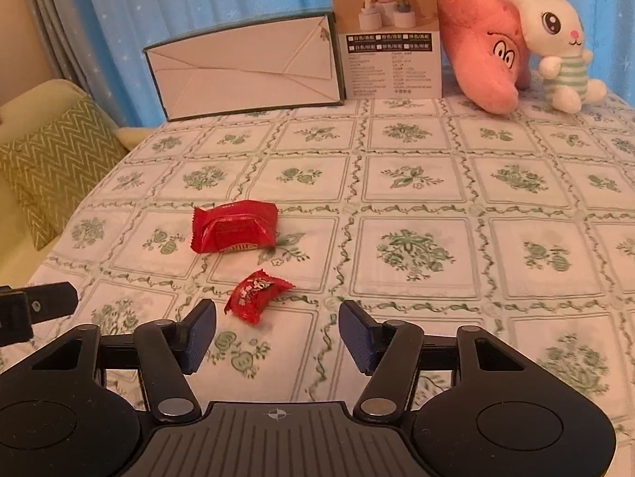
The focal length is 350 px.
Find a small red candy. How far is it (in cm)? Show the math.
Pixel: (258, 289)
Opposite edges: (236, 315), (275, 277)
Size in the image = sqrt((275 - 236)^2 + (315 - 277)^2) = 54 px
Actual size: about 3.4 cm
Depth = focal length * actual size / size in the image = 350 * 3.4 / 54 = 22.0 cm
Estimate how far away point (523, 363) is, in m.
0.061
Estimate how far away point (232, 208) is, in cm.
25.7
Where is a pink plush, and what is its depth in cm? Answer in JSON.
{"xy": [484, 44], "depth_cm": 33.8}
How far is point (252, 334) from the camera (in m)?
0.204
